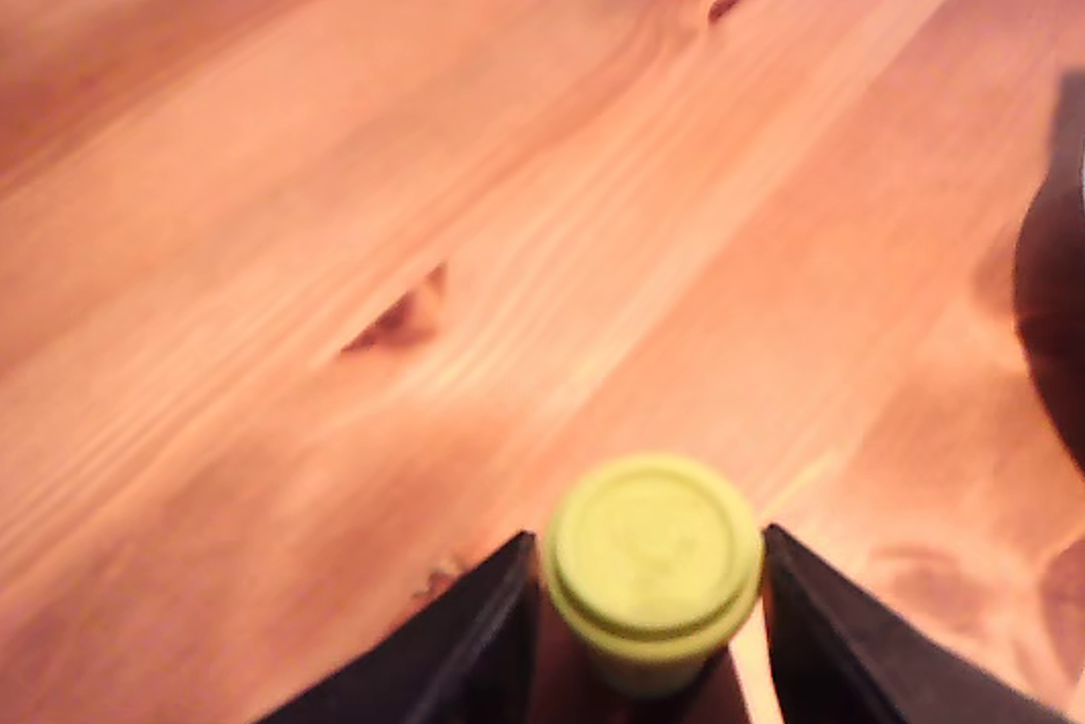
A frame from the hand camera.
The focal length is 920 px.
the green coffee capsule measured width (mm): 31
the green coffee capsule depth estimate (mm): 125
